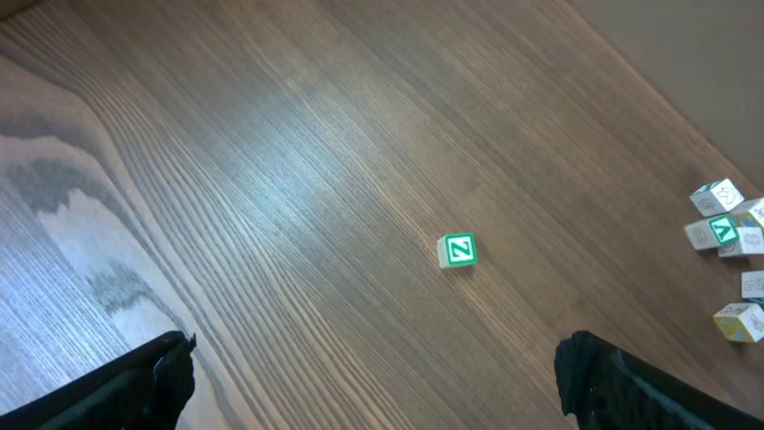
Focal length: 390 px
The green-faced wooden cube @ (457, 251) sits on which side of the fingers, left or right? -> right
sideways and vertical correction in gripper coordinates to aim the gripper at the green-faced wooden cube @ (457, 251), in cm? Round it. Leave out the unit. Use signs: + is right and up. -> 7, -13
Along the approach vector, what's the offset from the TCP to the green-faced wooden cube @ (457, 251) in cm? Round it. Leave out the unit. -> 26
